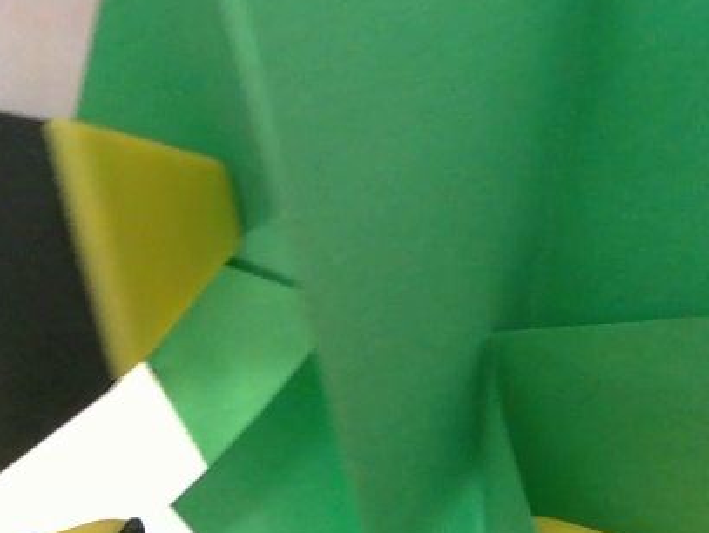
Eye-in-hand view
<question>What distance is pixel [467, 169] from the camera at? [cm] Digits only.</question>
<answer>9.2</answer>
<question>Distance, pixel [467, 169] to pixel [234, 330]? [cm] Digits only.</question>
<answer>5.6</answer>
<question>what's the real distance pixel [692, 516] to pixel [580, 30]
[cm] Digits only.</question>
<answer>6.7</answer>
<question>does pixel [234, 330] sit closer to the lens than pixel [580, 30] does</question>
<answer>no</answer>
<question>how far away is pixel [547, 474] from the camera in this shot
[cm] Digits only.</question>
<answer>9.7</answer>
